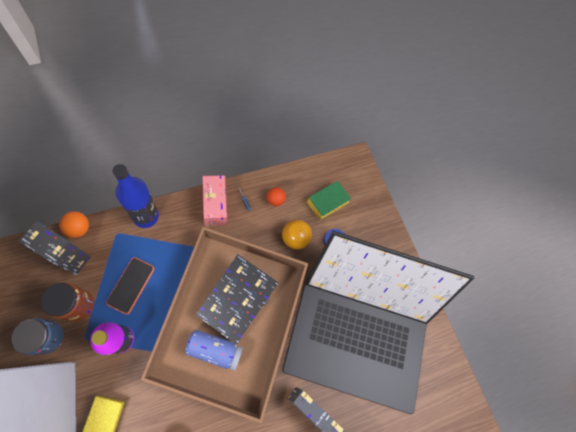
Of the laptop at (368, 320) and point (429, 247), nearest the camera position is the laptop at (368, 320).
From the camera's viewpoint, the closer of the bottle at (111, 339) and point (86, 219) is the bottle at (111, 339).
Along the camera's viewing axis, the ball at (276, 196) is 1094 mm out.
Looking at point (103, 328) and point (548, 123), the camera sits closer to point (103, 328).
Between point (209, 345) and point (370, 122), the more distant from the lens is point (370, 122).
The distance from the camera to point (371, 285) comes out to 1025 mm.
The direct distance between the laptop at (368, 320) and the bottle at (111, 339) works out to 661 mm.
